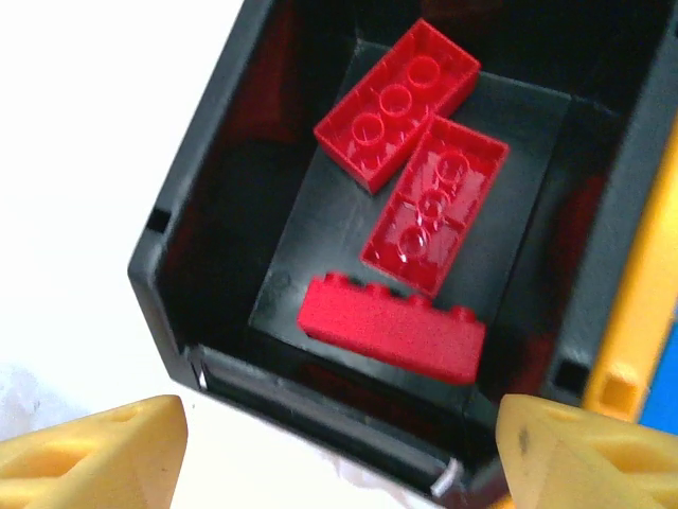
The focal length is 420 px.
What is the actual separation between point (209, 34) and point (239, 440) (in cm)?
20.0

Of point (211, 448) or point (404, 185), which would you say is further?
point (211, 448)

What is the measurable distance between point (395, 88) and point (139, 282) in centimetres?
12.0

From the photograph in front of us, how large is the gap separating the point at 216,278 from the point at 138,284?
33mm

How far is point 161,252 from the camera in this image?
11.6cm

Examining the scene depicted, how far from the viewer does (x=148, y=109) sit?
0.213 m

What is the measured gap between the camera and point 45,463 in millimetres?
69

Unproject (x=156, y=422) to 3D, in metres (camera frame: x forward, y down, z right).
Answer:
(0.079, 0.031, -0.035)

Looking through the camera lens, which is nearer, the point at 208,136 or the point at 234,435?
the point at 208,136

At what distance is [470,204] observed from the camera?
0.530 ft

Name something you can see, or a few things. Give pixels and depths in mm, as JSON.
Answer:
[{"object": "black container", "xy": [202, 244], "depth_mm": 133}, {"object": "orange-yellow container", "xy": [641, 308], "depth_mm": 93}]

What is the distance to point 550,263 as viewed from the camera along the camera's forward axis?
12.2cm

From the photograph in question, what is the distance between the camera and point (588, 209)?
0.106 metres

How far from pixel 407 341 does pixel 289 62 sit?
0.341 ft

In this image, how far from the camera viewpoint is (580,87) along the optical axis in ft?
0.559

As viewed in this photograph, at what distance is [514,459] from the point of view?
0.086 m

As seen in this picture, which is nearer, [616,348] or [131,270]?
[616,348]

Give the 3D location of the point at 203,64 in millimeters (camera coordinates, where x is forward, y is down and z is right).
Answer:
(212, -100, -69)
